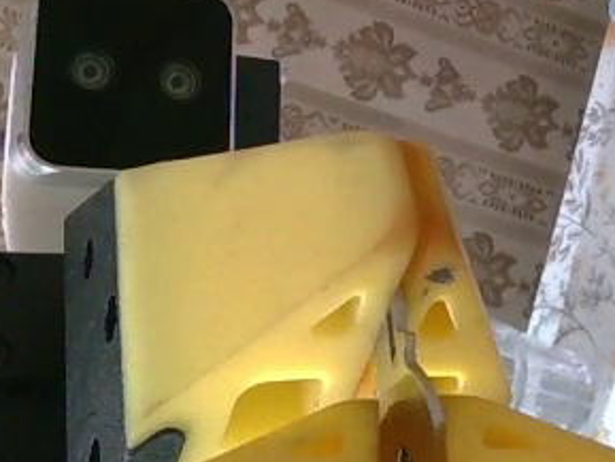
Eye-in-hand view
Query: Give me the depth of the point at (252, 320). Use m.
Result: The point at (252, 320) sits about 0.093 m away.
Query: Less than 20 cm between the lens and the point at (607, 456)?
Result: Yes
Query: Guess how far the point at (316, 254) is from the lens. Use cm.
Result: The point at (316, 254) sits about 9.2 cm away.
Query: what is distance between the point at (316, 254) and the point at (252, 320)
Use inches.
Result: roughly 0.4 in
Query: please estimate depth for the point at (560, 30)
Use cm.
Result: Depth: 70.6 cm.
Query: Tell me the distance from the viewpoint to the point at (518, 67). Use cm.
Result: The camera is 70.2 cm from the point at (518, 67).
